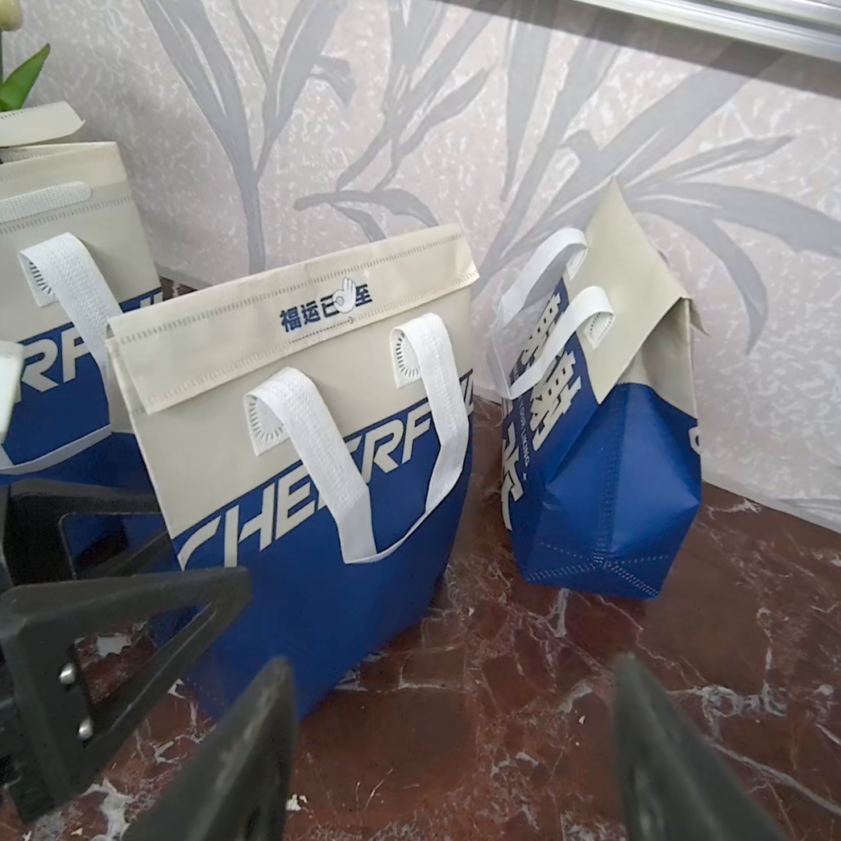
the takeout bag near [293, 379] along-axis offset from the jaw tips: 0.144 m
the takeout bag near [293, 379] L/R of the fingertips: Left
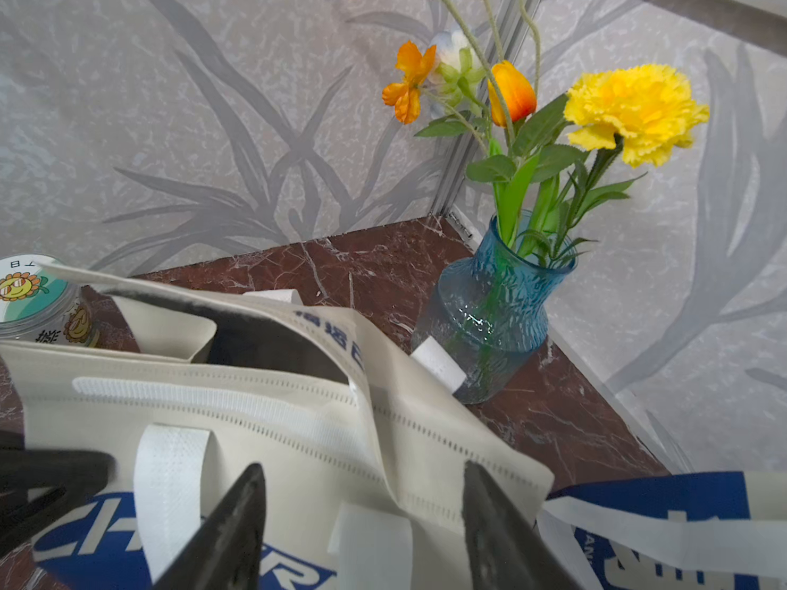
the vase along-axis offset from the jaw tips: 0.238 m
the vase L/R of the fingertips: Right
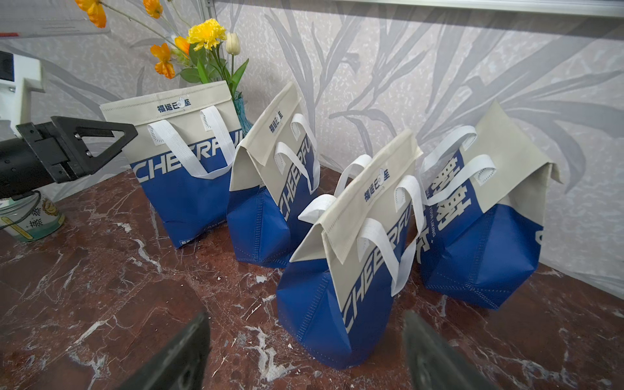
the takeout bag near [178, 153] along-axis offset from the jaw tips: 0.289 m
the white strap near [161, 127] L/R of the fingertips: Left
